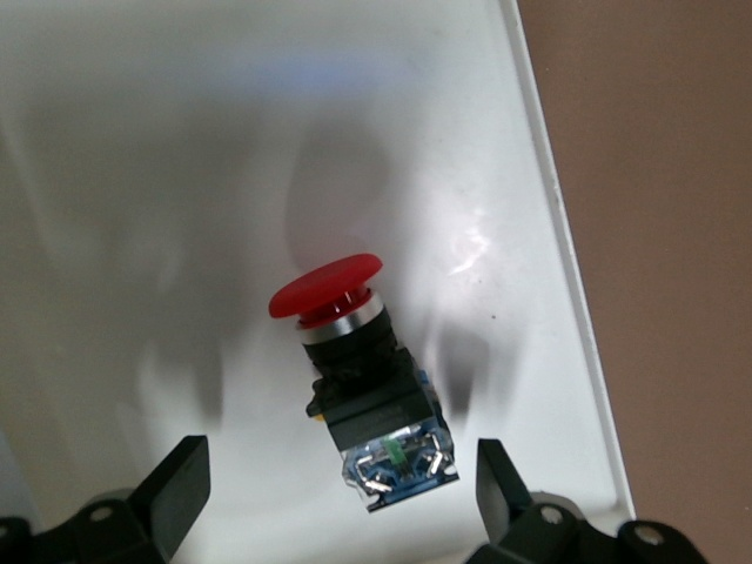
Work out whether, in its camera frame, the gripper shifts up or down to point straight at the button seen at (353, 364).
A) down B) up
B
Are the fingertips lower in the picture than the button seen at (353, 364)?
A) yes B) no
A
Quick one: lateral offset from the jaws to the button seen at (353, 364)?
0.003 m right
